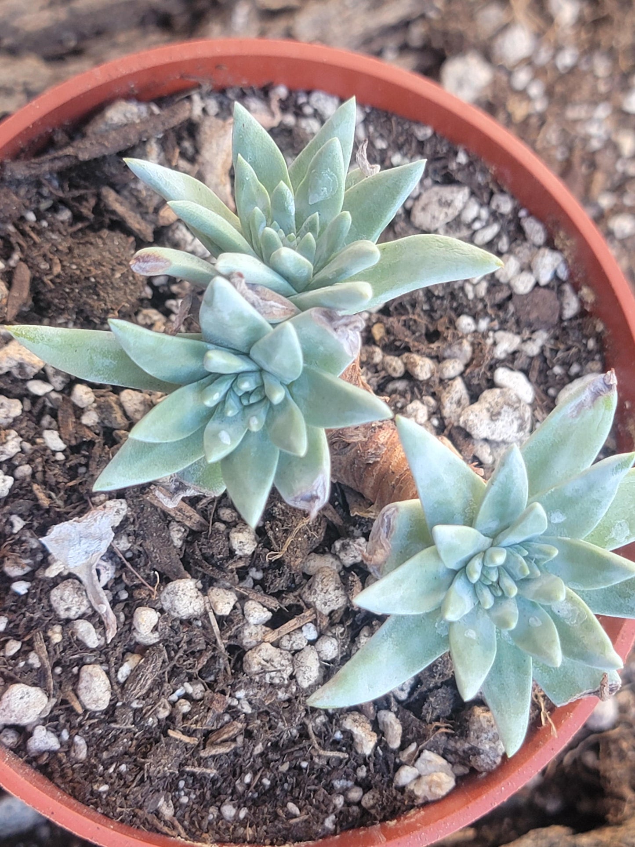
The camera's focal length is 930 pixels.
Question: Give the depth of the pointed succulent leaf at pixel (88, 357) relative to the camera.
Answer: 12.5 cm

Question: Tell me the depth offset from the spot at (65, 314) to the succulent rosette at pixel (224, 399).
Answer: -4.2 cm

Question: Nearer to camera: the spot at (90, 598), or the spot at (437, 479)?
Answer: the spot at (437, 479)

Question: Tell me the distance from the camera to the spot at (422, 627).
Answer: 12.5 cm

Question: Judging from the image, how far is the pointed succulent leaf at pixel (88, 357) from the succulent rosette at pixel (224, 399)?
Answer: 2.0 cm

